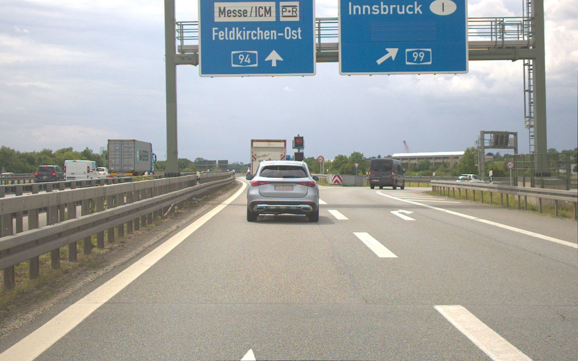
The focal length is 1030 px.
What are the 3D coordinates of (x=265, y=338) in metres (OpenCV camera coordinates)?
(-0.19, 1.38, 8.83)

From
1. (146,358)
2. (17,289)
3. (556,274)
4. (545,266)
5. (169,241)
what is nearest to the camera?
(146,358)

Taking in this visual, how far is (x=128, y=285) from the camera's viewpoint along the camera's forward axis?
12.8 meters

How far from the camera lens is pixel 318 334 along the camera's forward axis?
9.11 m

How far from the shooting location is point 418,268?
15132 millimetres

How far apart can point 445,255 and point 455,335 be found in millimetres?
8436

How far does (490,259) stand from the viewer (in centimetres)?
1674

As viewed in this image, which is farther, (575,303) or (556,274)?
(556,274)

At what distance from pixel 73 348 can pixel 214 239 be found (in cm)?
1249

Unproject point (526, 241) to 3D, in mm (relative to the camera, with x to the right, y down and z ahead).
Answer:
(4809, 1291, 20705)

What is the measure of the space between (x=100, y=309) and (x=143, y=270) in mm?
4100

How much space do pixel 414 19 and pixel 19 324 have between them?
34.2 meters

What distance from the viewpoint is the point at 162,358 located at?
26.1ft

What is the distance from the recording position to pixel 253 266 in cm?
1526

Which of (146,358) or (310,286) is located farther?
(310,286)

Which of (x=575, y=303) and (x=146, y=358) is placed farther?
(x=575, y=303)

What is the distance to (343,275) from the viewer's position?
14.3m

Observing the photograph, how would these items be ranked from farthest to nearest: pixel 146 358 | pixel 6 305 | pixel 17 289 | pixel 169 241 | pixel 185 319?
1. pixel 169 241
2. pixel 17 289
3. pixel 6 305
4. pixel 185 319
5. pixel 146 358

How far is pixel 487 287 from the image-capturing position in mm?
12759

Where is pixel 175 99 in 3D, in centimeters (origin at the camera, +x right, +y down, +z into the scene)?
(-460, -316, 4229)

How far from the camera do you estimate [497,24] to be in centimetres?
4245

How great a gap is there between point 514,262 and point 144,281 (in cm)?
610

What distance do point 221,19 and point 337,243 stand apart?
2396cm
